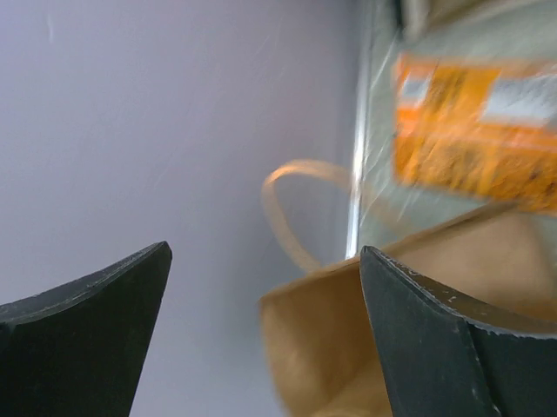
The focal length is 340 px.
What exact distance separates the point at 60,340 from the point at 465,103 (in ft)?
1.543

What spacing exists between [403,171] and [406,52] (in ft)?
0.561

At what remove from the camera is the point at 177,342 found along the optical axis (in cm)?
31.7

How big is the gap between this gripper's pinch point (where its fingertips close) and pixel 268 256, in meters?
0.268

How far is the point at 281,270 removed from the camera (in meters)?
0.441

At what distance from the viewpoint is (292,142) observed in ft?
1.418

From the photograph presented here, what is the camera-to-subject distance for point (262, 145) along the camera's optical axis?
384 millimetres

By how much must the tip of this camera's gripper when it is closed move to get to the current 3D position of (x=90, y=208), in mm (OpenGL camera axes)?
(-130, 19, -95)

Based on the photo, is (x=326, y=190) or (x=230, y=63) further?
(x=326, y=190)

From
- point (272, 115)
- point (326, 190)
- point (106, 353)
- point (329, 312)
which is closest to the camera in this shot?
point (106, 353)

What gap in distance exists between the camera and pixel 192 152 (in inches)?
12.09

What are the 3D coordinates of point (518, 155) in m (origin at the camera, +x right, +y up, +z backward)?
(0.277, 0.064, -0.388)

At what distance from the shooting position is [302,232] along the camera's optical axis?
0.472m

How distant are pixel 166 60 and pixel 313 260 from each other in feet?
1.104

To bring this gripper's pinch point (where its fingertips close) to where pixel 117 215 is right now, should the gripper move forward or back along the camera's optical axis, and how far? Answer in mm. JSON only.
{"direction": "forward", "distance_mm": 111}

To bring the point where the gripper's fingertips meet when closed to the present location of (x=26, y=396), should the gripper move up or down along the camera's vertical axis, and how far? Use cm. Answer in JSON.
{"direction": "down", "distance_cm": 2.0}

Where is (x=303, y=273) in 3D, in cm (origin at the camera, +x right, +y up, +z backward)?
(3.7, -8.9, -48.4)

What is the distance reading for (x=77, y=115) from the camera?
231 mm

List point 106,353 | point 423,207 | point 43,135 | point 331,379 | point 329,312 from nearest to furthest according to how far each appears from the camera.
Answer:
point 106,353 → point 43,135 → point 331,379 → point 329,312 → point 423,207

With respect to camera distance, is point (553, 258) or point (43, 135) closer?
point (43, 135)

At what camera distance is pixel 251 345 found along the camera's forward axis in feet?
1.316

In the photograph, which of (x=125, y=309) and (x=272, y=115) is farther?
(x=272, y=115)

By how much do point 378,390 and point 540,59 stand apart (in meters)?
0.406

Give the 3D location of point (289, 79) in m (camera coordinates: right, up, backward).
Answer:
(0.015, 0.159, -0.412)

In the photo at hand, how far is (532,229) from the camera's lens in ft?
1.291

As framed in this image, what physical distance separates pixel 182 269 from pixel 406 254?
288 millimetres

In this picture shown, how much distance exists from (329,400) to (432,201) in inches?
11.63
